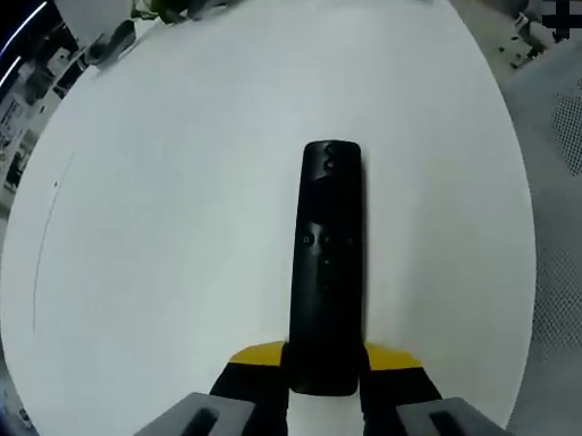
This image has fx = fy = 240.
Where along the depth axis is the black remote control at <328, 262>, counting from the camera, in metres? 0.113
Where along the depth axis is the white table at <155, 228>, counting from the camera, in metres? 0.165
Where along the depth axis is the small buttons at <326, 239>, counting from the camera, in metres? 0.116
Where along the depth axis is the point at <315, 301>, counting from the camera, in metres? 0.109
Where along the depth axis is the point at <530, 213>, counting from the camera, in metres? 0.114
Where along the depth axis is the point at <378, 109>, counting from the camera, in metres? 0.167
